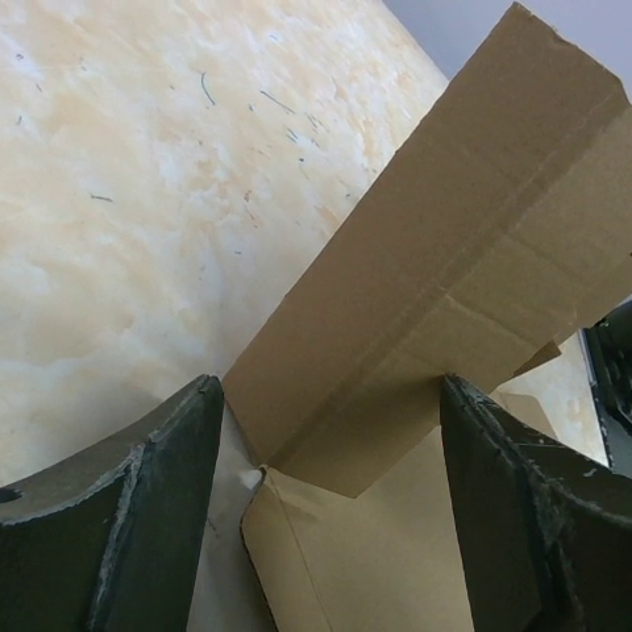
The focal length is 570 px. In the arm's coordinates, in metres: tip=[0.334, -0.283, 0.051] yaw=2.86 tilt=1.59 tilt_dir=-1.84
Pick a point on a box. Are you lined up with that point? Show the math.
Box: at (498, 211)
Going straight down, the gripper lands at: (327, 390)
Gap right in the image ≈ -0.001 m
Gap up in the image ≈ 0.014 m
Image right, in the arm's axes = (cos(yaw), sin(yaw)) = (cos(2.86), sin(2.86)) = (-0.961, 0.278)
Image up, in the arm's axes = (-sin(yaw), cos(yaw)) = (-0.278, -0.961)
Move = gap right × image right + gap up × image up = -0.001 × (-0.961, 0.278) + 0.014 × (-0.278, -0.961) = (-0.003, -0.014) m
New position = tip + move = (0.334, -0.283) + (-0.003, -0.014) = (0.331, -0.297) m
Length of the move = √((-0.003)² + (-0.014)²) = 0.014 m
Lined up (within 0.02 m)? 0.014 < 0.02, so yes
